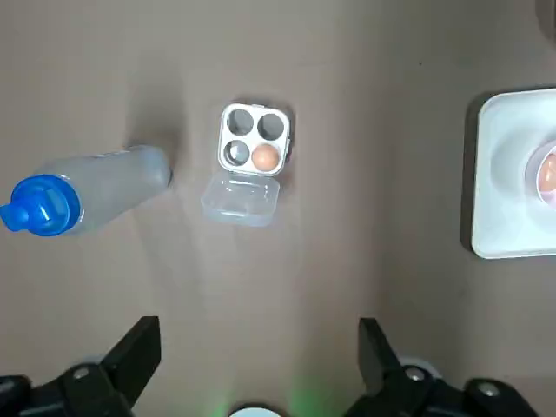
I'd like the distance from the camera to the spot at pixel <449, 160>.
54.0 cm
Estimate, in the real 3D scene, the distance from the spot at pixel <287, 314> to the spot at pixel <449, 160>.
38.4 cm
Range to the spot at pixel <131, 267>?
61.6 cm
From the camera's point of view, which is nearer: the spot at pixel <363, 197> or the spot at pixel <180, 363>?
the spot at pixel <363, 197>
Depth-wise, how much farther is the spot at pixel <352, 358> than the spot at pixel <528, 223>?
8.4 cm
